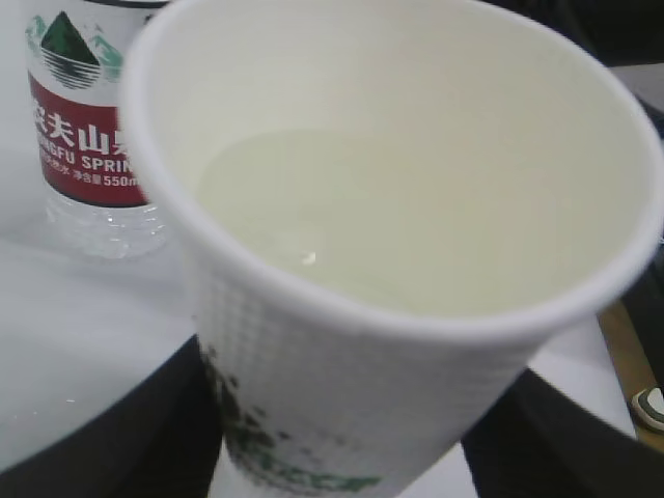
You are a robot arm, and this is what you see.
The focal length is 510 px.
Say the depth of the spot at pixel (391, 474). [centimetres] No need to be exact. 10 cm
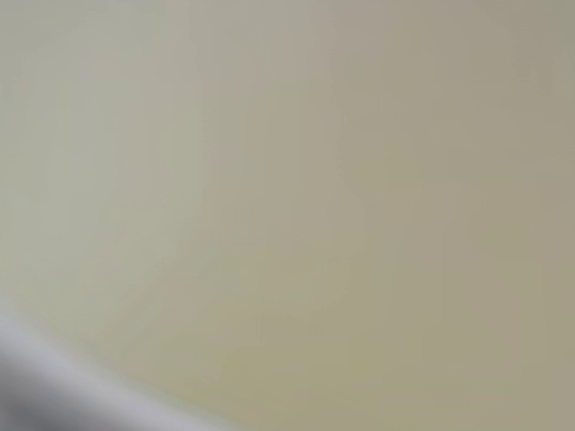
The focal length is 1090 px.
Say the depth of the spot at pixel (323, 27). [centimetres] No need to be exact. 12 cm
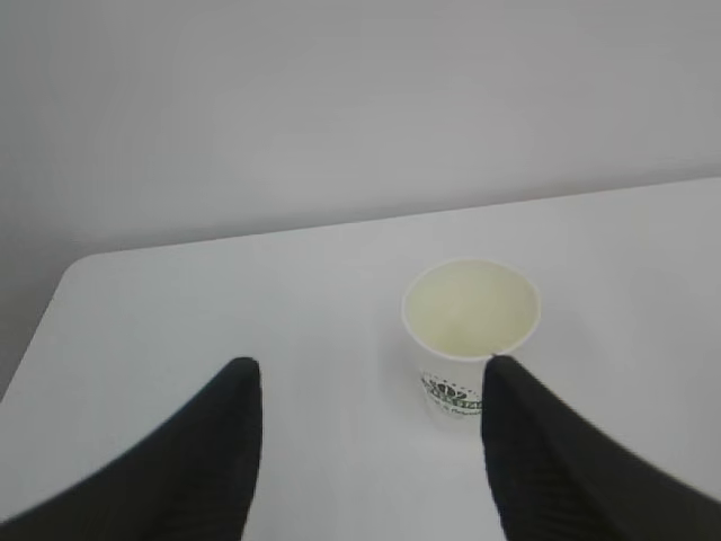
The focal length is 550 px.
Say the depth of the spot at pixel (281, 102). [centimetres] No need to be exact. 55 cm
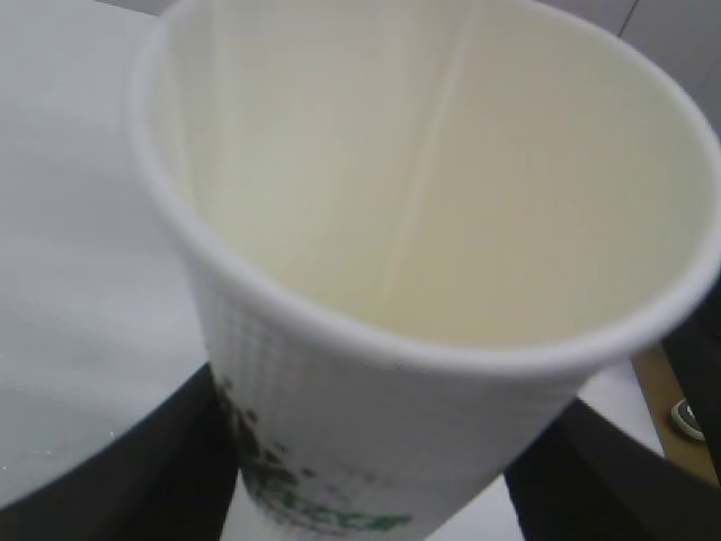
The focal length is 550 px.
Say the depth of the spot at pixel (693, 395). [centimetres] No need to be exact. 27 cm
